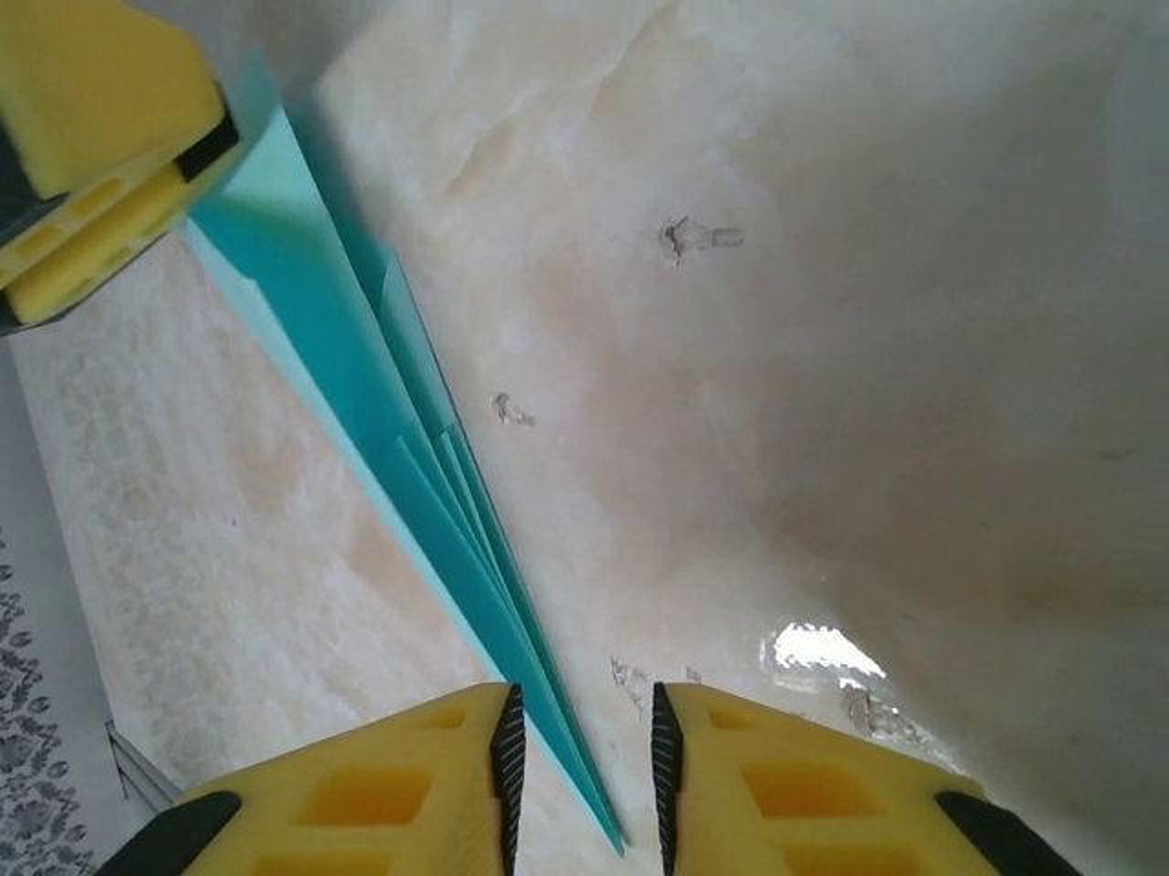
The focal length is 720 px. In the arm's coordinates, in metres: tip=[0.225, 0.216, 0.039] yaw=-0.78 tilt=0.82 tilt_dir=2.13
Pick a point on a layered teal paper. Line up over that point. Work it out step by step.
Layered teal paper: at (322, 296)
Spot straight below the gripper: (726, 630)
Offset right in the image ≈ -0.107 m
Offset up in the image ≈ 0.047 m
Image right, in the arm's axes = (cos(yaw), sin(yaw)) = (cos(-0.78), sin(-0.78)) = (0.711, -0.703)
Image up, in the arm's axes = (-sin(yaw), cos(yaw)) = (0.703, 0.711)
Move = offset right × image right + offset up × image up = -0.107 × (0.711, -0.703) + 0.047 × (0.703, 0.711) = (-0.043, 0.109) m
Goal = tip + move = (0.225, 0.216) + (-0.043, 0.109) = (0.182, 0.325) m
Distance to move = √((-0.043)² + 0.109²) = 0.117 m
Lined up to begin with (within 0.02 m)? 0.117 ≥ 0.02, so no
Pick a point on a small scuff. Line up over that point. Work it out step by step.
Small scuff: at (684, 236)
Spot straight below the gripper: (726, 630)
Offset right in the image ≈ -0.011 m
Offset up in the image ≈ 0.059 m
Image right, in the arm's axes = (cos(yaw), sin(yaw)) = (cos(-0.78), sin(-0.78)) = (0.711, -0.703)
Image up, in the arm's axes = (-sin(yaw), cos(yaw)) = (0.703, 0.711)
Move = offset right × image right + offset up × image up = -0.011 × (0.711, -0.703) + 0.059 × (0.703, 0.711) = (0.034, 0.050) m
Goal = tip + move = (0.225, 0.216) + (0.034, 0.050) = (0.259, 0.266) m
Distance to move = √(0.034² + 0.050²) = 0.060 m
Lined up to begin with (within 0.02 m)? 0.060 ≥ 0.02, so no
